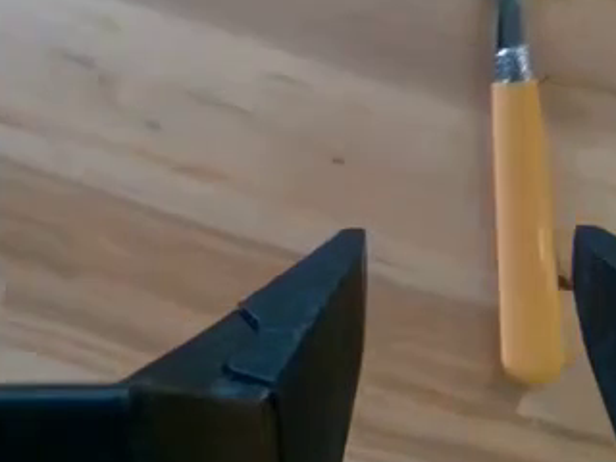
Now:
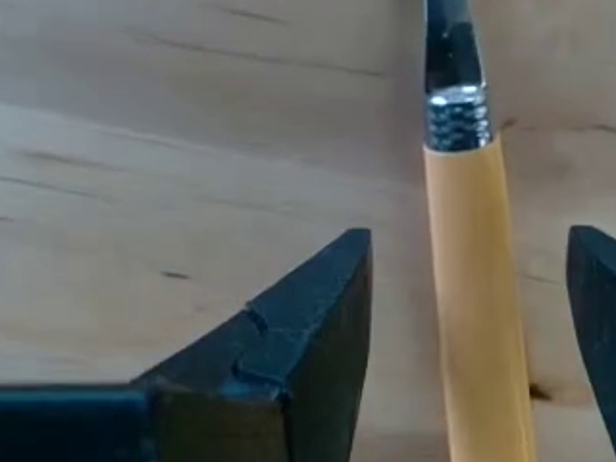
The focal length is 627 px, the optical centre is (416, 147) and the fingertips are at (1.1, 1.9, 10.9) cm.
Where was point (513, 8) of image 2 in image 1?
[550, 11]
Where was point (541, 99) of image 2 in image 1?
[567, 66]
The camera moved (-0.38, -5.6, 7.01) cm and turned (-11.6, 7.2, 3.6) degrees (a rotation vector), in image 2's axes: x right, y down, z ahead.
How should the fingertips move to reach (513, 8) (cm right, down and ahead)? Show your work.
Same point in image 1: (550, 11)
Lens distortion: small
Corrected for the turn = (550, 11) rotated by (11.6, -7.2, -3.6) degrees = (462, -132)
Disparity in y = -132 − 8 = -140 px
Pixels from centre = -132 − 147 = -279 px
Depth = (focal length × move down − pixels from centre × move ahead) / disparity = (627 × (-5.6) − (-279) × 7.01) / (-140) = (-3511.2 − (-1955.79)) / (-140) = -1555.41 / (-140) = 11.1 cm
Right of the camera = (x − centre x) × depth / focal length = (513 − 416) × 11.1 / 627 = 1.7 cm
Down from the camera = (y − centre y) × depth / focal length = (8 − 147) × 11.1 / 627 = -2.5 cm
From the fingertips = (right, down, depth) − fingertips = (1.7, -2.5, 11.1) − (1.1, 1.9, 10.9) = (0.6, -4.4, 0.2) cm
Would closing now pinch that exact spot? no
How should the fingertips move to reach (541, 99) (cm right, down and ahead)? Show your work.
Same point in image 1: (567, 66)
Lens distortion: small
Corrected for the turn = (567, 66) rotated by (11.6, -7.2, -3.6) degrees = (481, -72)
Disparity in y = -72 − 99 = -171 px
Pixels from centre = -72 − 147 = -219 px
Depth = (focal length × move down − pixels from centre × move ahead) / disparity = (627 × (-5.6) − (-219) × 7.01) / (-171) = (-3511.2 − (-1535.19)) / (-171) = -1976.01 / (-171) = 11.6 cm
Right of the camera = (x − centre x) × depth / focal length = (541 − 416) × 11.6 / 627 = 2.3 cm
Down from the camera = (y − centre y) × depth / focal length = (99 − 147) × 11.6 / 627 = -0.9 cm
From the fingertips = (right, down, depth) − fingertips = (2.3, -0.9, 11.6) − (1.1, 1.9, 10.9) = (1.2, -2.8, 0.7) cm
Would closing now pinch that exact spot? no
